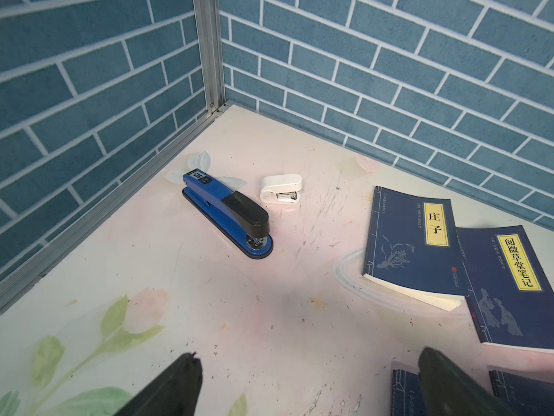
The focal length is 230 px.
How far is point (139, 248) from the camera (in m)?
0.284
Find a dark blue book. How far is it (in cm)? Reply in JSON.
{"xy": [512, 301], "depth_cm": 33.8}
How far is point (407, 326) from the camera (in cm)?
29.9
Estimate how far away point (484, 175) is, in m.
0.484
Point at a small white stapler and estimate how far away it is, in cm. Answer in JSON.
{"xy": [281, 187], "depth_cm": 34.5}
